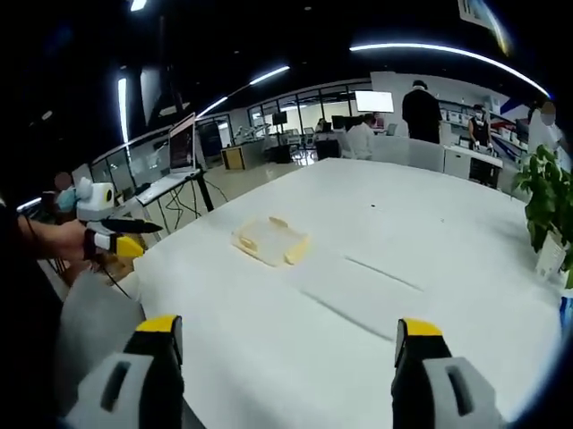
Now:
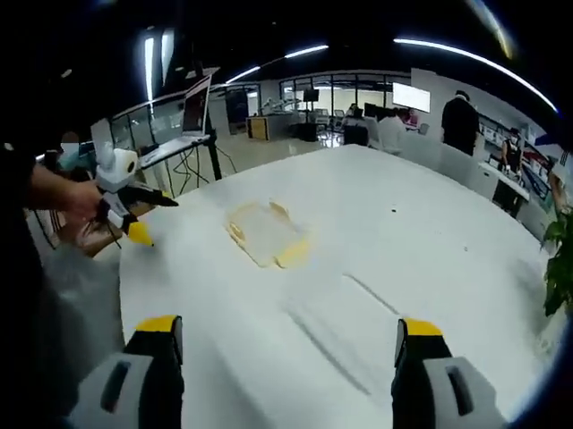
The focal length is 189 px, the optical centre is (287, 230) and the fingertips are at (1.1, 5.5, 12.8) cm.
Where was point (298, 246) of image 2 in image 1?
[301, 245]
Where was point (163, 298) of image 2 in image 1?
[185, 307]
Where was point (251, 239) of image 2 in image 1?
[260, 248]
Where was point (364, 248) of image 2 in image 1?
[357, 237]
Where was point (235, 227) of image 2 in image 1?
[245, 240]
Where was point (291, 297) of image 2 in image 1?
[304, 283]
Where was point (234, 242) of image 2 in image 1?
[244, 253]
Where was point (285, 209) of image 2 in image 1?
[284, 221]
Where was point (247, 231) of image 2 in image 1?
[255, 243]
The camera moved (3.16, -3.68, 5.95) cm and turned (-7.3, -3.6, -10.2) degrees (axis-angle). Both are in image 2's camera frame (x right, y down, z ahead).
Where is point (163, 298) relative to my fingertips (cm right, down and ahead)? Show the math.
In image 1: (185, 307)
Lens distortion: too large to triangulate
Depth by eye ≈ 23.6 cm
Right of the camera ≈ -19.6 cm
Down from the camera ≈ 10.9 cm
From the fingertips = (right, down, depth) - fingertips = (-19.6, 10.9, 23.6) - (1.1, 5.5, 12.8) = (-20.7, 5.4, 10.8) cm
Would closing now pinch that exact spot? no
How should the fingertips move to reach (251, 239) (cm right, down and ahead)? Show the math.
In image 1: (260, 248)
Lens distortion: small
Without the rotation = (260, 248) rotated by (7.3, 3.6, 10.2) degrees = (271, 220)
Shift in x = 271 - 251 = 20 px
Pixels from centre = 271 - 287 = -16 px
Depth = (focal length · move right - pixels from centre · move ahead) / shift = (189 · 3.16 - (-16) · 5.95) / 20 = (597.24 - (-95.2)) / 20 = 692.44 / 20 = 34.6 cm
Right of the camera ≈ -6.8 cm
Down from the camera ≈ 1.8 cm
From the fingertips = (right, down, depth) - fingertips = (-6.8, 1.8, 34.6) - (1.1, 5.5, 12.8) = (-7.9, -3.7, 21.8) cm
Would closing now pinch that exact spot? no
